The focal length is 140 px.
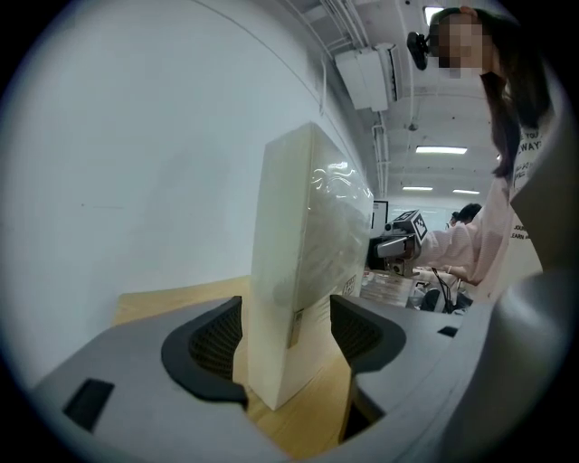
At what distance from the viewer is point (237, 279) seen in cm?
55.4

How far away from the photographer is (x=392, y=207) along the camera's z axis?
508.7cm

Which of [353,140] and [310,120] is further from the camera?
[353,140]

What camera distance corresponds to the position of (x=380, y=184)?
175.29 inches

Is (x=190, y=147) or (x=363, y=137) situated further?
(x=363, y=137)

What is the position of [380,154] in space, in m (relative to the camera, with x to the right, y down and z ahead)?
(2.186, -1.833, 2.649)

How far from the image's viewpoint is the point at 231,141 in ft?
1.535

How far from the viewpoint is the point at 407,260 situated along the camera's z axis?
0.242 meters

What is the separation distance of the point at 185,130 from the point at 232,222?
378 millimetres

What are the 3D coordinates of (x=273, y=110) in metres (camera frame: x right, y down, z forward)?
(-0.084, -0.668, 0.612)

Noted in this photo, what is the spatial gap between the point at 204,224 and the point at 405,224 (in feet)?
1.931

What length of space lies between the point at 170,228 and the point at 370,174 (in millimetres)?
5373

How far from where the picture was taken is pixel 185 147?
0.342 m

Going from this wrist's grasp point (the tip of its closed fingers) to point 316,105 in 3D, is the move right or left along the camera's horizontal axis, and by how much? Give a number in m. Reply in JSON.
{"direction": "right", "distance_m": 0.242}

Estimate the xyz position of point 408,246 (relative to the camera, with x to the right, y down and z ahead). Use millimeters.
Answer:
(251, 33, 232)

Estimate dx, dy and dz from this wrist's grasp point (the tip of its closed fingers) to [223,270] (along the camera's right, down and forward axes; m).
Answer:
(-0.271, 0.110, 0.403)

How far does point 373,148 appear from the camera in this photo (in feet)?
10.142

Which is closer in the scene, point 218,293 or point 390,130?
point 218,293

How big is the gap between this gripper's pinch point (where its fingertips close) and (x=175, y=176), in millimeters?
481

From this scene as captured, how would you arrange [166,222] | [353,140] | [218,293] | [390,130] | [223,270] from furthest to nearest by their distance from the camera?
[390,130]
[353,140]
[223,270]
[218,293]
[166,222]

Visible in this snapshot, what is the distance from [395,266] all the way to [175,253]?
2.028 feet

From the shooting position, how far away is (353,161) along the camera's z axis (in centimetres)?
207.8

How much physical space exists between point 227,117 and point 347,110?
8.606 feet

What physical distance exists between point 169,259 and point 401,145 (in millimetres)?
5055

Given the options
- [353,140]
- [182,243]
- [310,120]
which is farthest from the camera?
[353,140]

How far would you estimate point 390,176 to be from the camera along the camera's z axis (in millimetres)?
4671

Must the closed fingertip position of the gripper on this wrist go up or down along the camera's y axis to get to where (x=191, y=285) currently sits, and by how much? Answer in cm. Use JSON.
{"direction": "down", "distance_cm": 14.1}
